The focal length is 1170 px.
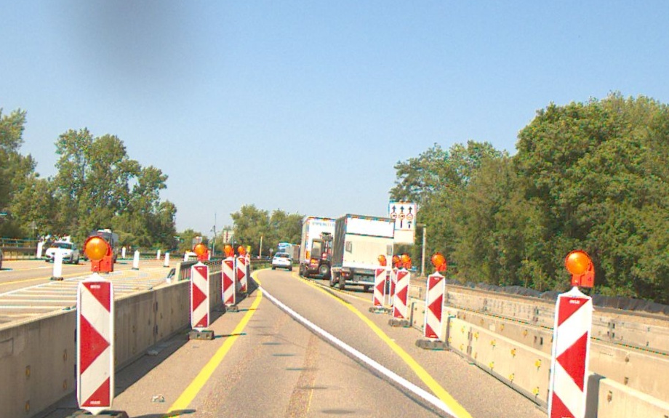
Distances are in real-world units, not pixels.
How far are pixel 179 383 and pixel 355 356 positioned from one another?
394 cm

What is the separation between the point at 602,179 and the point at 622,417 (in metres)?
54.2

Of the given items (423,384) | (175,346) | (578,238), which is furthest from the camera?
(578,238)

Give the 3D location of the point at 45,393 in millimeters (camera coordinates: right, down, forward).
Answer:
(-2534, 1544, 10281)

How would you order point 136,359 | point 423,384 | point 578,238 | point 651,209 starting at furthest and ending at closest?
1. point 578,238
2. point 651,209
3. point 136,359
4. point 423,384

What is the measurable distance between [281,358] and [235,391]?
3.69 m

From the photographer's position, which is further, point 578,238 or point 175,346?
point 578,238

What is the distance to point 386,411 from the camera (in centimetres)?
1089

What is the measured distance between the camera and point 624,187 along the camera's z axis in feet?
210

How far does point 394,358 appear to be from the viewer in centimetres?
1654

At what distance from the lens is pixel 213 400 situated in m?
11.6

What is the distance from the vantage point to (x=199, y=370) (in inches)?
569

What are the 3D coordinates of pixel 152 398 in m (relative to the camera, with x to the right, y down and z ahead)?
(-1.85, 1.83, 11.85)

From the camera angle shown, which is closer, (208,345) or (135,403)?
(135,403)

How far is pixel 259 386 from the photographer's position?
1283 cm

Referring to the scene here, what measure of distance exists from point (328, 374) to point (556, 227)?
54.7m

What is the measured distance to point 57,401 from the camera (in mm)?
10213

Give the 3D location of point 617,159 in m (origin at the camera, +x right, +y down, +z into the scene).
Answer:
(15.14, -2.54, 62.89)

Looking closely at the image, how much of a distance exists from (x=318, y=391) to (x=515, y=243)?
6501cm

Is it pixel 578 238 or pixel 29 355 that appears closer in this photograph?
pixel 29 355

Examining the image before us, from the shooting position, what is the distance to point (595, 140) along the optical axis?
222ft

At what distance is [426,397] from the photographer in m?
12.0

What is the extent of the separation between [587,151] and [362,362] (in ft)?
162
